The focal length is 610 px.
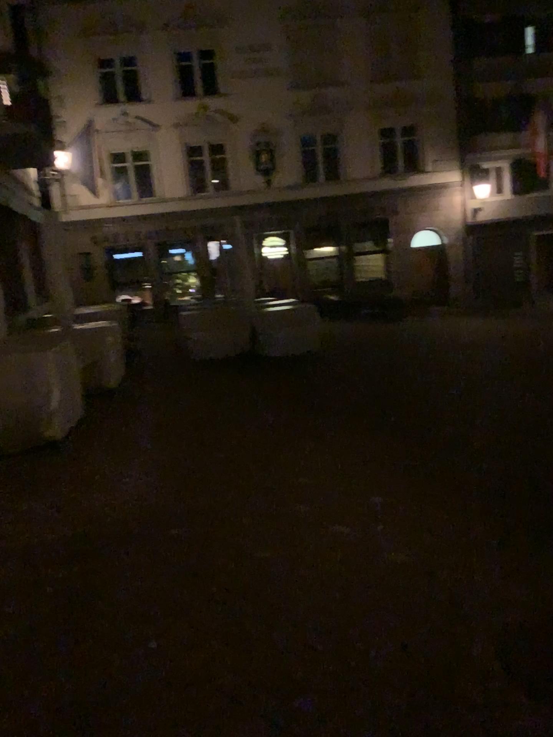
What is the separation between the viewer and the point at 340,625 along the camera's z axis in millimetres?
2713

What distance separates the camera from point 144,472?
4.78 metres

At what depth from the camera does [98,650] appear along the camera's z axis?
257 cm

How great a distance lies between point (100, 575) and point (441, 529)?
1.96 meters

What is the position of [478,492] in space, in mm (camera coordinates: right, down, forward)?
(1393, 906, 4203)

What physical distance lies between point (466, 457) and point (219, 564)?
2431 mm

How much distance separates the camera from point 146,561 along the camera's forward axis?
3.33 metres

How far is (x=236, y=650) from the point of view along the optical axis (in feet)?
8.36

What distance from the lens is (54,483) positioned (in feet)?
14.9

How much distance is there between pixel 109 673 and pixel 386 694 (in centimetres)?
108

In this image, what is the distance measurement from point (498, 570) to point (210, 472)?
7.59 feet

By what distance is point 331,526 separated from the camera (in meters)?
3.74

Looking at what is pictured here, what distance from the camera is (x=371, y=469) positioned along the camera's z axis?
4746 mm

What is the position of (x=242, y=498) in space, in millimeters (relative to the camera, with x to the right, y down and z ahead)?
(-230, 952, 4234)

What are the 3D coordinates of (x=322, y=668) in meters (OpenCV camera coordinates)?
(0.19, 1.22, 2.43)

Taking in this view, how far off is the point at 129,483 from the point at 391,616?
2.39 m

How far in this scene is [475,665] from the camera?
95.2 inches
